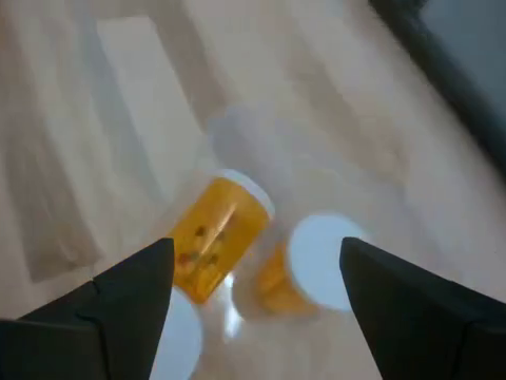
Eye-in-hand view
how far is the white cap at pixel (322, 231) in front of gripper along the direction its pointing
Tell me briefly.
I'd say 4.7 cm.
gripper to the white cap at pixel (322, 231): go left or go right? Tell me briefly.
Going by the photo, right.
